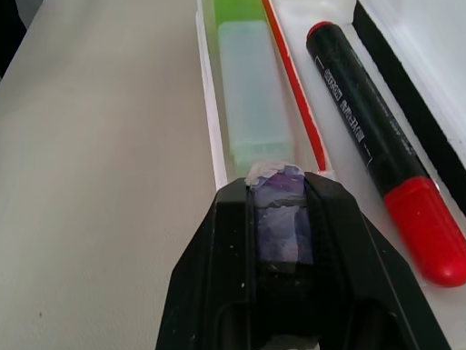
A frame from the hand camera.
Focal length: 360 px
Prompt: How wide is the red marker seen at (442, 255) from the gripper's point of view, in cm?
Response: 1.8 cm

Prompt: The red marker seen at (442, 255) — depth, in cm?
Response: 11.4 cm

